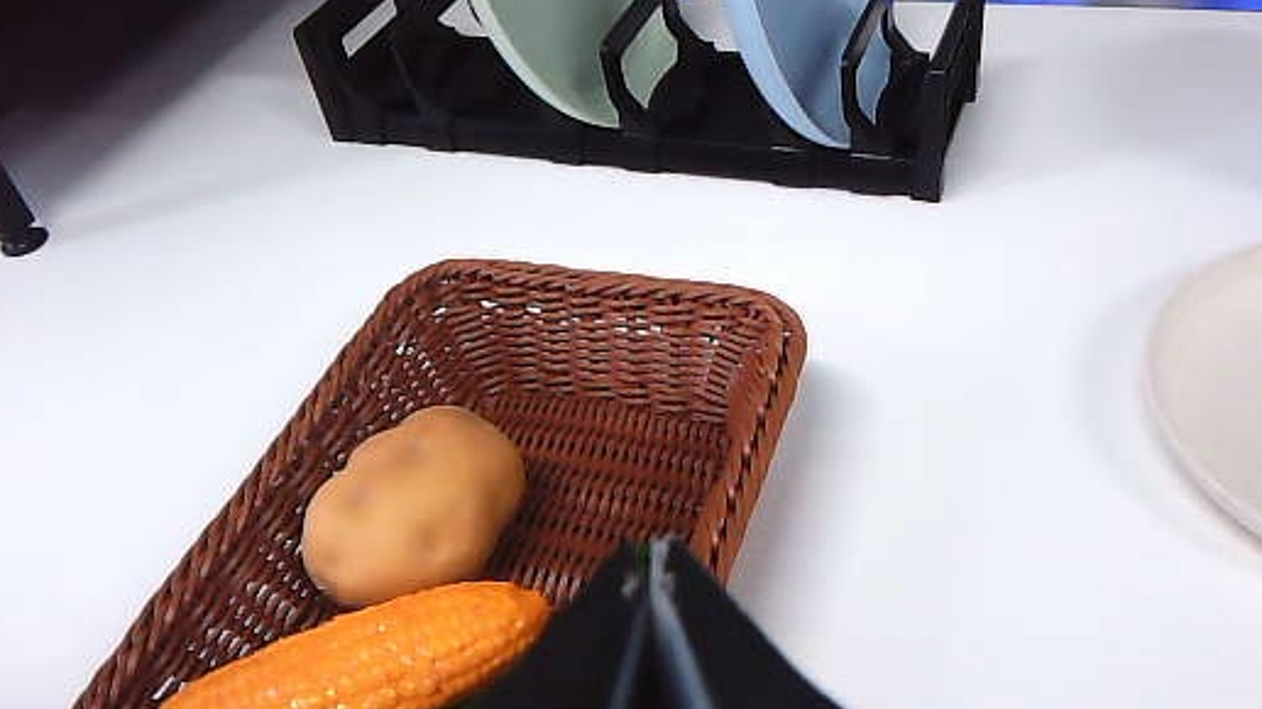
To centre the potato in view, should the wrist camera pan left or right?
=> left
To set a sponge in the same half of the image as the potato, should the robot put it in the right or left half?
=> left
